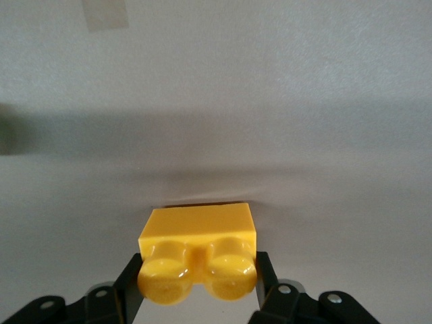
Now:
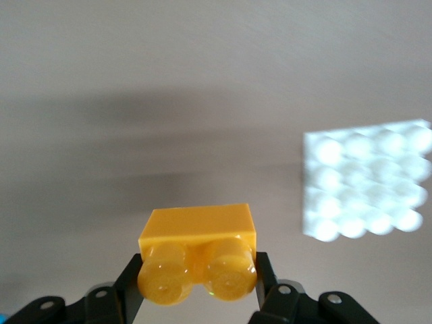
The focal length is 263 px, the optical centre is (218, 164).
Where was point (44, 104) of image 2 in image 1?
[351, 192]
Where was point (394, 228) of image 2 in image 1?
out of view
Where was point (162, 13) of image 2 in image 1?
out of view
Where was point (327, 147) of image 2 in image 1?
out of view
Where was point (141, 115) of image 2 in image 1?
out of view
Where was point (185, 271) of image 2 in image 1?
moved
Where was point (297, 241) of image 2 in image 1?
out of view
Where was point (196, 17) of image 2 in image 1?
out of view
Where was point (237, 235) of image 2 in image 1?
moved
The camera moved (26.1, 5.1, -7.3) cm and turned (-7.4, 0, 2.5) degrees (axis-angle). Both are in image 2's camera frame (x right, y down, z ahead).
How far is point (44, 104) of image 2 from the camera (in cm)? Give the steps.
In image 1: (351, 192)
Lens distortion: small
Corrected for the turn = (351, 192) rotated by (7.4, 0, -2.5) degrees = (351, 152)
Parallax in x = 351 − 44 = 307 px
Pixels from centre = 351 − 218 = 133 px
Depth = (focal length × move right − pixels from centre × move ahead) ÷ parallax = (263 × 26.1 − 133 × (-7.3)) ÷ 307 = (6864.3 − (-970.9)) ÷ 307 = 7835.2 ÷ 307 = 25.5 cm
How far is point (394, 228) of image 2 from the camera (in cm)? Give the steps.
In image 1: out of view, so can't triangulate
Depth ≈ 32.9 cm
